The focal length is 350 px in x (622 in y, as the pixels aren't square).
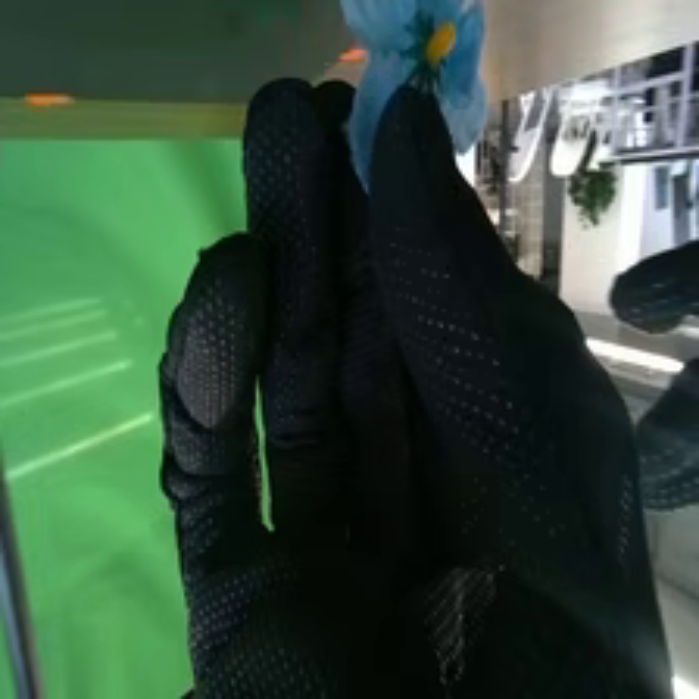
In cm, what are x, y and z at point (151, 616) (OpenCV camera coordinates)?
(-66.3, 49.8, 115.0)

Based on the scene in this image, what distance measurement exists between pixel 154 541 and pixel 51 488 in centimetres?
29.0

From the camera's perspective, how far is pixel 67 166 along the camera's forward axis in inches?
36.90

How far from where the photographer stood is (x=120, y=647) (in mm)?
1099

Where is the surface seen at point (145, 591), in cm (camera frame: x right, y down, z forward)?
(-67.3, 44.5, 113.3)

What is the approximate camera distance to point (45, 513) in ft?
3.156

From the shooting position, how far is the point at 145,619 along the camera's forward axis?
1.139 meters

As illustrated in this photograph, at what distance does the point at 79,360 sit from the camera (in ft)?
3.241

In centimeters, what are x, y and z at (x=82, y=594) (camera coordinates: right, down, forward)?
(-79.4, 40.9, 102.7)

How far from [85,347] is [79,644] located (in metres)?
0.495

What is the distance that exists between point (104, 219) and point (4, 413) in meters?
0.367

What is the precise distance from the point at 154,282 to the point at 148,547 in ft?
1.579

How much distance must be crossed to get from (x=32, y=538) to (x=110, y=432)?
22.8 cm

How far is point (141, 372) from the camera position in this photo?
109.0 centimetres

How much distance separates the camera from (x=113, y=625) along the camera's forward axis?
1.083 m

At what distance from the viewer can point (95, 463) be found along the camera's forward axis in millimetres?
1027

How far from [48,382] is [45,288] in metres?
0.143

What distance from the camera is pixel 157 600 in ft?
3.803
